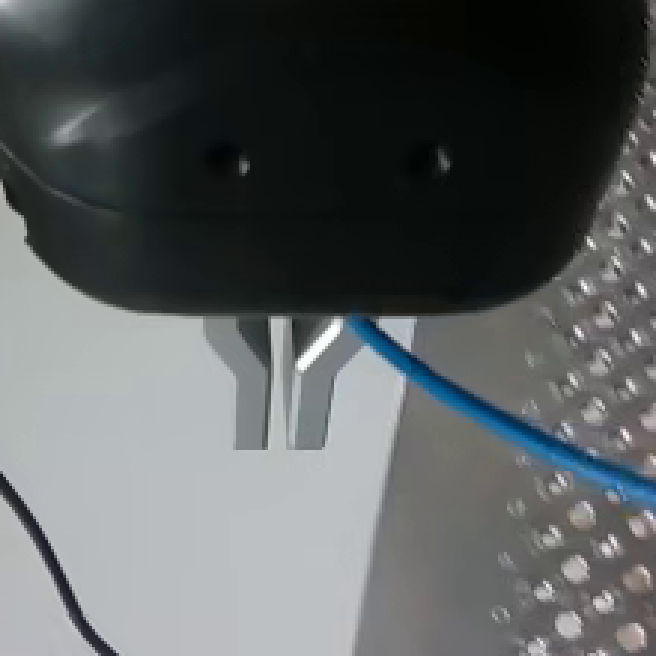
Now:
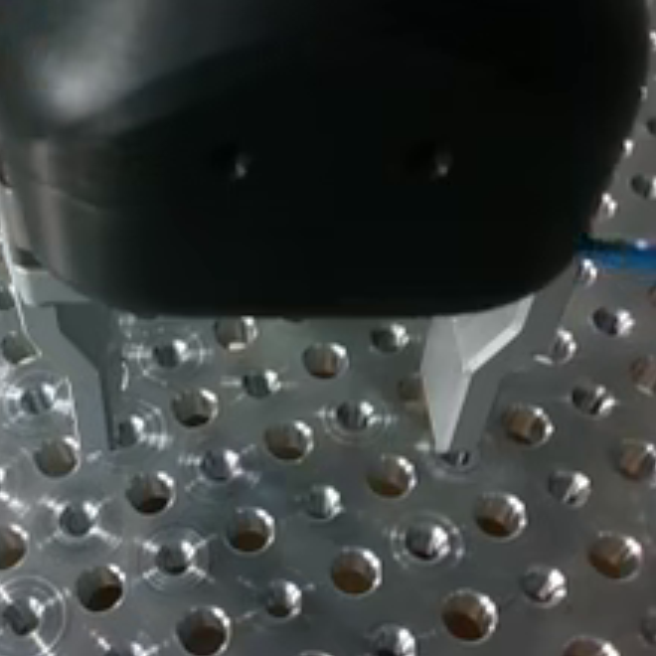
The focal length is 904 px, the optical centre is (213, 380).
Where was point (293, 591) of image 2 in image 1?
out of view
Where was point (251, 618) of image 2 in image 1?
out of view
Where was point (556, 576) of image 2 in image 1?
out of view
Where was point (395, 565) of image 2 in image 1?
out of view
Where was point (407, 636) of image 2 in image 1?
out of view
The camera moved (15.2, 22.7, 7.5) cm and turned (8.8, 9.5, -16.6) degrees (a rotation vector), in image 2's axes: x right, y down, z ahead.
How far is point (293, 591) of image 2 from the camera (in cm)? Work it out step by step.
In image 1: out of view, so can't triangulate
Depth by eye ≈ 15.9 cm
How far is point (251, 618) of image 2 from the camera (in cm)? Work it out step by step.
In image 1: out of view, so can't triangulate
Depth by eye ≈ 15.7 cm
